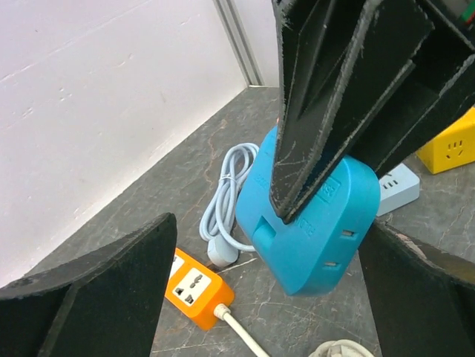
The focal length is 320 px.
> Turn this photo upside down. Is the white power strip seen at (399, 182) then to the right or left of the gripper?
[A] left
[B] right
A
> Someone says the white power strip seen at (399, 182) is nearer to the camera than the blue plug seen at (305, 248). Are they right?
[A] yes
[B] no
B
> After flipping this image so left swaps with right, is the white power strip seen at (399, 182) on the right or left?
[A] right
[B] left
B
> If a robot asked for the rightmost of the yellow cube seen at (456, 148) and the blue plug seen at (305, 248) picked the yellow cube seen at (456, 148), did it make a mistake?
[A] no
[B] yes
A
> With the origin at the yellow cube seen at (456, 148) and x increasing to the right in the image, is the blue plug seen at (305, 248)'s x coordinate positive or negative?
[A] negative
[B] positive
A
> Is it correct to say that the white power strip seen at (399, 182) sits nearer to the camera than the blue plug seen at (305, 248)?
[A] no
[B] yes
A
